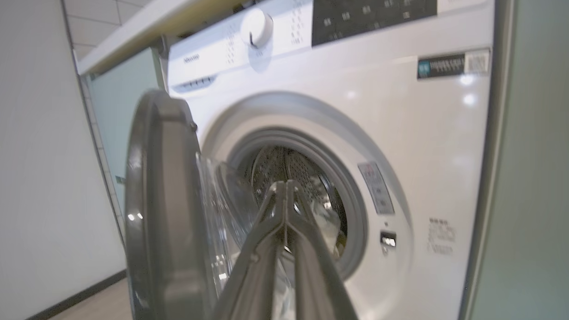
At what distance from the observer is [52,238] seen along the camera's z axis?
34.67 inches

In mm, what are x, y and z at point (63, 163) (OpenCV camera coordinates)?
(-930, 14, 927)

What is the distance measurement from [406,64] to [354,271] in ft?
1.09

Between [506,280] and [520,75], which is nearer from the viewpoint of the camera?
[520,75]

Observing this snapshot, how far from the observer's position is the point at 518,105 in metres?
0.21

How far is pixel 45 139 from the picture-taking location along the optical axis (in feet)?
2.89

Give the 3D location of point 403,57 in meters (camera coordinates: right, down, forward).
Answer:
(0.139, -0.121, 0.260)

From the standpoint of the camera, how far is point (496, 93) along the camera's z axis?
0.716 ft

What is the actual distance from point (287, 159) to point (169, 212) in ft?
1.02

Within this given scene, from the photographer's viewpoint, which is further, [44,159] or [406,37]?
[44,159]

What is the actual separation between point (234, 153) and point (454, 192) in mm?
386

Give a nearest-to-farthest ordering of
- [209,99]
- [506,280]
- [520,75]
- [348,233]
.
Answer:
[520,75], [506,280], [348,233], [209,99]

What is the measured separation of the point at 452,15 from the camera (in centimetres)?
22.6

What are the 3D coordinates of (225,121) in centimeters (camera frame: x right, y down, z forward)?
(-12.2, -8.0, 46.6)

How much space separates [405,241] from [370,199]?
7.4 cm

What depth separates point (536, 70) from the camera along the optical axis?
7.71 inches

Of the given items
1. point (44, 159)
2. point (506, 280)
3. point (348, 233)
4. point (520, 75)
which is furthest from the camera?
point (44, 159)

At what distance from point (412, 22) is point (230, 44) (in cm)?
30.8

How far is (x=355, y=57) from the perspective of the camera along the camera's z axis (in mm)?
293

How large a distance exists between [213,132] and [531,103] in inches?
19.23

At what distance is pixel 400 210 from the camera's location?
31.5 cm

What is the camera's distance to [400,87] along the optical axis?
26.8 centimetres

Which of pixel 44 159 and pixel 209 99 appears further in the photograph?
pixel 44 159
